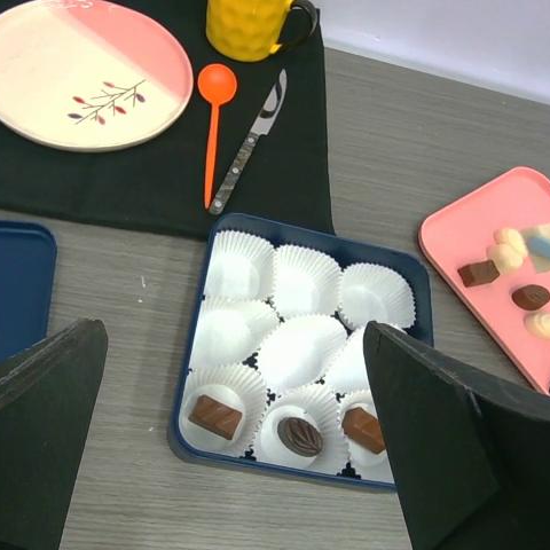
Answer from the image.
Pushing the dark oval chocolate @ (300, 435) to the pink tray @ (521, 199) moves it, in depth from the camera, farther
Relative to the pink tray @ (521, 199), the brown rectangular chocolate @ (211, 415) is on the left in the image.
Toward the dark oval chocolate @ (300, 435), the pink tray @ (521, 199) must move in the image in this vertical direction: down.
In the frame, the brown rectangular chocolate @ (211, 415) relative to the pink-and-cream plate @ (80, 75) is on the right.
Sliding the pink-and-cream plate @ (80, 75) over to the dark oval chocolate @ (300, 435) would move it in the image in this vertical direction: down.
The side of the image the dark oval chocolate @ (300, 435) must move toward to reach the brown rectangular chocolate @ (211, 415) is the left.
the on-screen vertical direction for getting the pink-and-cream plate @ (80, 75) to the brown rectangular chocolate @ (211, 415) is down
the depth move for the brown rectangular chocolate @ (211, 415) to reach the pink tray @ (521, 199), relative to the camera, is farther
